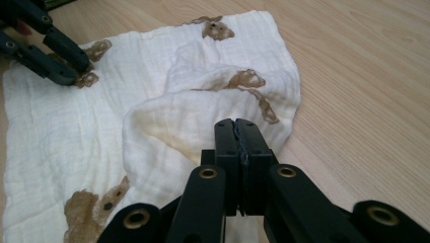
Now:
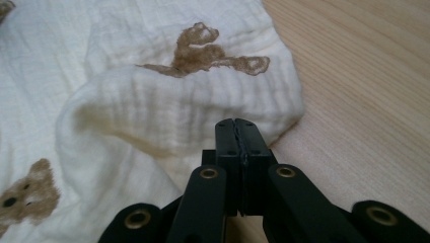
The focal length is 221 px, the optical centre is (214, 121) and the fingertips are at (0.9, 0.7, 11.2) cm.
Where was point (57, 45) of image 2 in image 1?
[146, 82]
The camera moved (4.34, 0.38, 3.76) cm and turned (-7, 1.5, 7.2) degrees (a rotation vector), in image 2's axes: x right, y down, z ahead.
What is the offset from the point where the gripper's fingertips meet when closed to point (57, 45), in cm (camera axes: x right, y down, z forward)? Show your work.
In image 1: (146, 82)
Lens distortion: small
With the camera's turn undone = (146, 82) rotated by (7, -1.5, -7.2) degrees = (131, 63)
Shift in x = 131 - 57 = 74 px
Pixels from centre = 131 - 214 = -83 px
Depth = (focal length · move right - pixels from centre · move ahead) / shift = (221 · 4.34 - (-83) · 3.76) / 74 = (959.14 - (-312.08)) / 74 = 1271.22 / 74 = 17.2 cm
Right of the camera ≈ -12.4 cm
Down from the camera ≈ -6.0 cm
Offset = (right, down, depth) - fingertips = (-12.4, -6.0, 17.2) - (0.9, 0.7, 11.2) = (-13.3, -6.7, 6.0) cm
Would closing now pinch that exact spot? no
